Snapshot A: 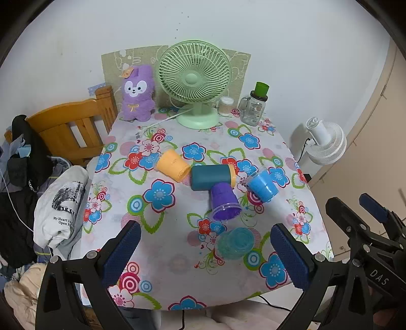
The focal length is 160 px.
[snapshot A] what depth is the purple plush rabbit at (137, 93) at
approximately 47.3 centimetres

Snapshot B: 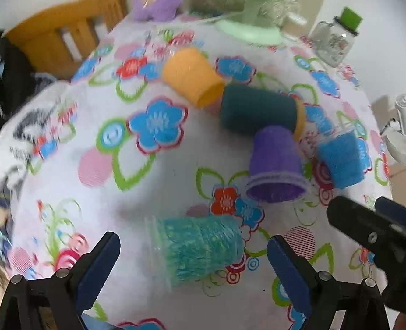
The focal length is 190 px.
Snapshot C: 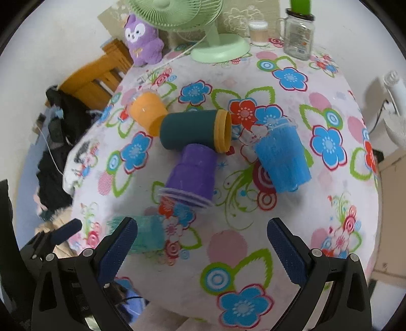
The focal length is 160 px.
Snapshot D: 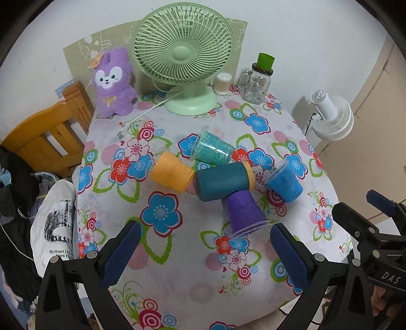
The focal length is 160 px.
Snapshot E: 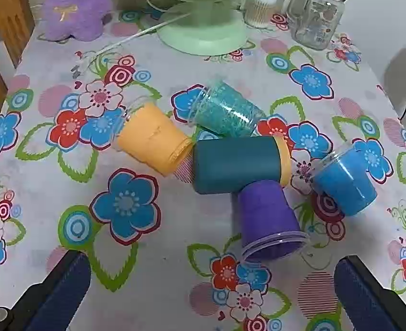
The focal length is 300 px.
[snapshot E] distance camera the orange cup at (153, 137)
approximately 32.8 centimetres

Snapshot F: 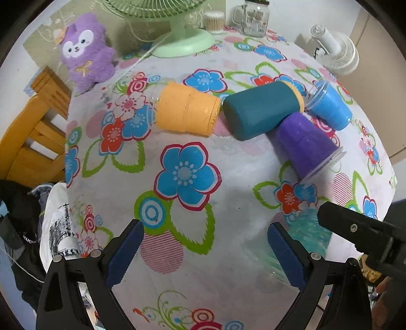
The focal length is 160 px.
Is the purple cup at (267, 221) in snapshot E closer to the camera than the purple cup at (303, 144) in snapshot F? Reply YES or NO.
NO

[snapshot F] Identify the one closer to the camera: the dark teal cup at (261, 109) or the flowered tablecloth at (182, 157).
the dark teal cup

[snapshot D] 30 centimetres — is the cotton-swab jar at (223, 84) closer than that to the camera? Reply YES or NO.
NO

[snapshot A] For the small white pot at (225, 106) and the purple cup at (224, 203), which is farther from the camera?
the small white pot

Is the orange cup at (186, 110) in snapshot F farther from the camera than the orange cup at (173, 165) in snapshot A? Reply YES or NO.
NO

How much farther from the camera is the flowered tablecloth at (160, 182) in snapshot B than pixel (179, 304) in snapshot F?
7.1 centimetres

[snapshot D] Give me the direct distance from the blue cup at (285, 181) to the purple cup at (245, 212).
approximately 12.0 centimetres

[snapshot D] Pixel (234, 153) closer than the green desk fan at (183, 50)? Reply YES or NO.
NO

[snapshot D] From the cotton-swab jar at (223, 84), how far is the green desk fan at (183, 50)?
approximately 27.1 centimetres

